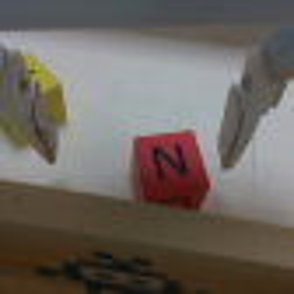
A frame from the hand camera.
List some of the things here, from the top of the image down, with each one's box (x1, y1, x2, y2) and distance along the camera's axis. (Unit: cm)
- yellow cube: [0, 52, 66, 147], 21.5 cm
- red letter cube: [133, 130, 210, 210], 18.7 cm

